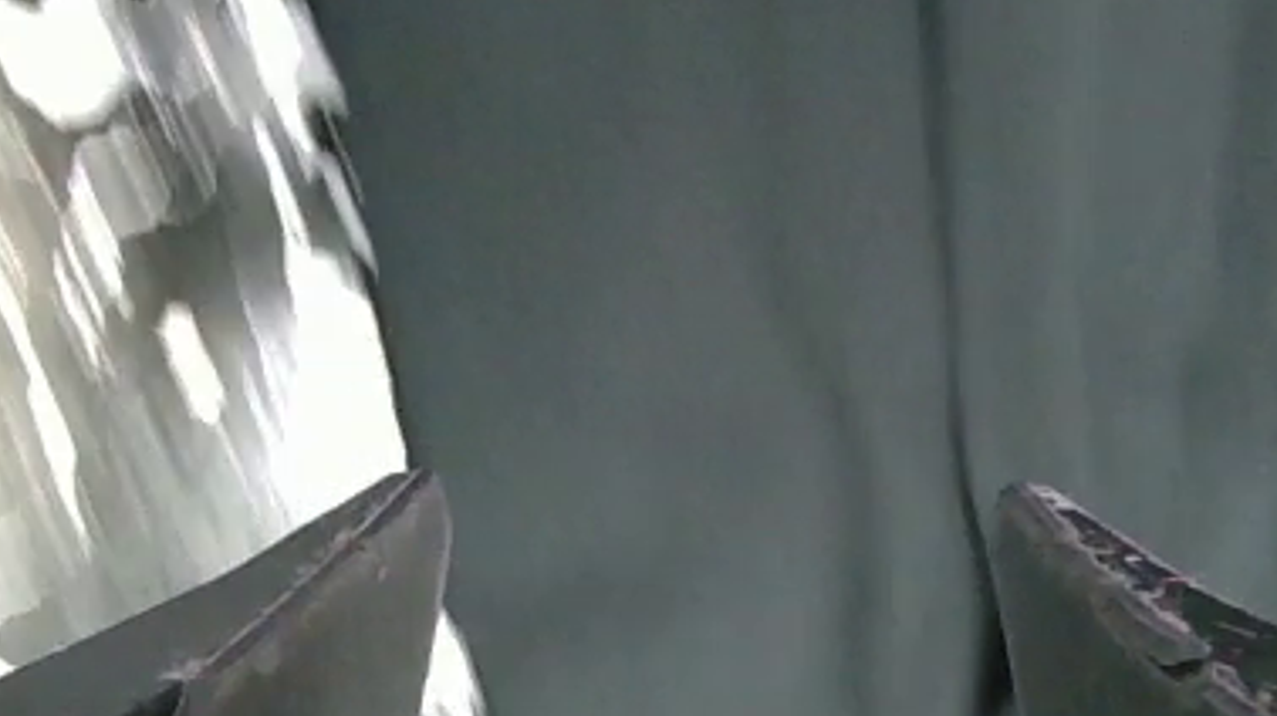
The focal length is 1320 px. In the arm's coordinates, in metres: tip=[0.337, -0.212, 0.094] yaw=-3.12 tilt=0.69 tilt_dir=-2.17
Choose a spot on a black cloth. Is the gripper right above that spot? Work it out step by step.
Black cloth: at (832, 38)
Going straight down, the gripper lands at: (514, 329)
Offset right in the picture ≈ 0.056 m
Offset up in the picture ≈ 0.046 m
Picture right, in the arm's axes = (cos(yaw), sin(yaw)) = (cos(-3.12), sin(-3.12)) = (-1.000, -0.022)
Picture up, in the arm's axes = (-sin(yaw), cos(yaw)) = (0.022, -1.000)
Move = offset right · picture right + offset up · picture up = 0.056 · (-1.000, -0.022) + 0.046 · (0.022, -1.000) = (-0.055, -0.047) m
Target = tip + move = (0.337, -0.212) + (-0.055, -0.047) = (0.282, -0.259) m
Length of the move = √((-0.055)² + (-0.047)²) = 0.072 m
Lined up (within 0.02 m)? 0.072 ≥ 0.02, so no
